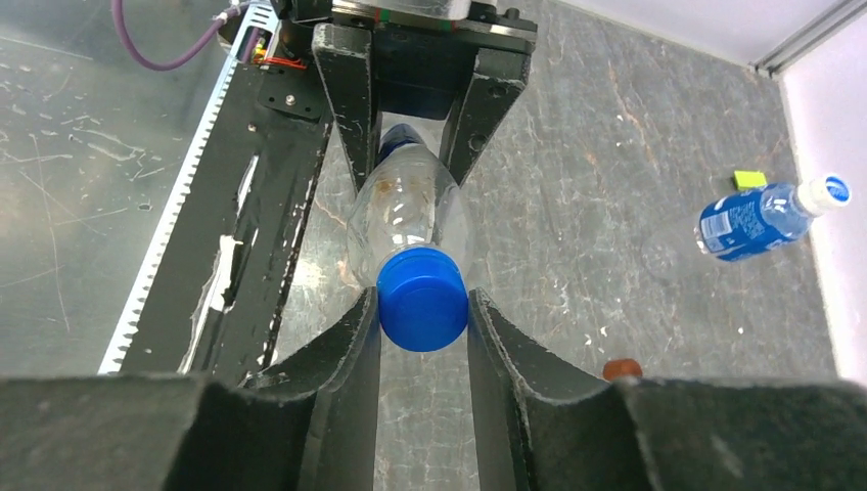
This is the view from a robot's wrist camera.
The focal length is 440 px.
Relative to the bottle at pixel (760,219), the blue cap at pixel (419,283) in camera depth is closer.
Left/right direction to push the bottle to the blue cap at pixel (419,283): left.
